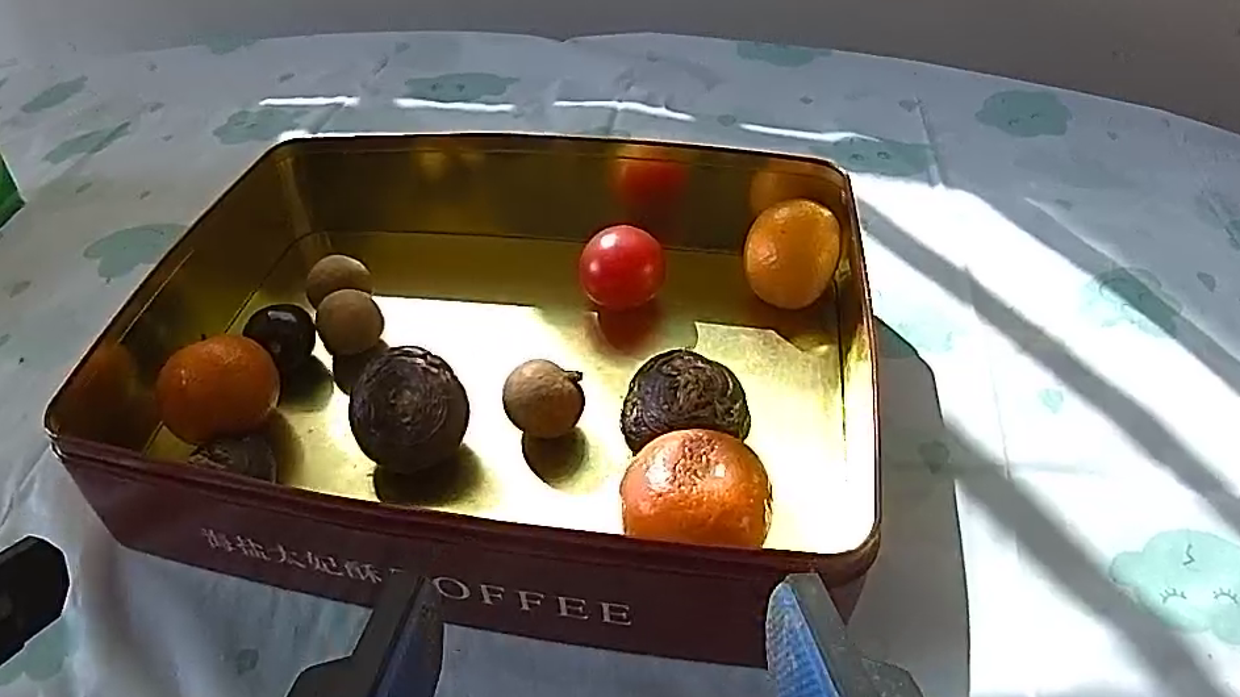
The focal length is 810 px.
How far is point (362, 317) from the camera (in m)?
0.28
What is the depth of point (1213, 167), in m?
0.39
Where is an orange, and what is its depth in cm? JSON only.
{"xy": [698, 487], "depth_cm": 20.1}
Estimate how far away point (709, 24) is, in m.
0.60
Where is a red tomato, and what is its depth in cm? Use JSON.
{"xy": [618, 267], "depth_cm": 28.5}
